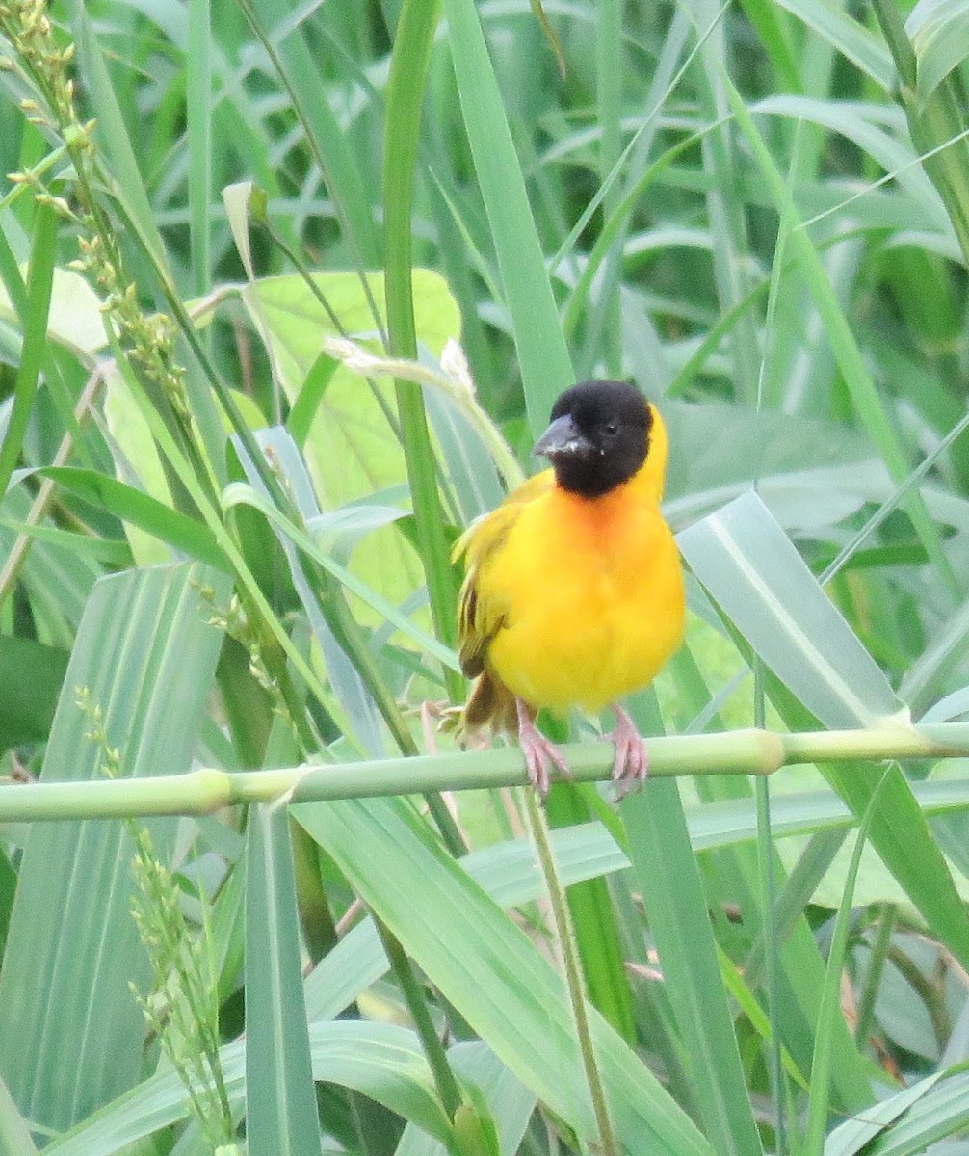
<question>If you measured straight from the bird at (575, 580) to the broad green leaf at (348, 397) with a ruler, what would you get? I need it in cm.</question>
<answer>Just about 8.9 centimetres.</answer>
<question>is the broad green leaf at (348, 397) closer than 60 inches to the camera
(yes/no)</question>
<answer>Yes.</answer>
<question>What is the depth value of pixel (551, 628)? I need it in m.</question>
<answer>Its depth is about 0.564 metres.</answer>
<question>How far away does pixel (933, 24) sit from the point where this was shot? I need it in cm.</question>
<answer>About 51.7 centimetres.</answer>
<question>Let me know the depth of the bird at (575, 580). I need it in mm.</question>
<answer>Roughly 567 millimetres.</answer>
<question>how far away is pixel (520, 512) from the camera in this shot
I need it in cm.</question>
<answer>Roughly 59.1 centimetres from the viewpoint.</answer>
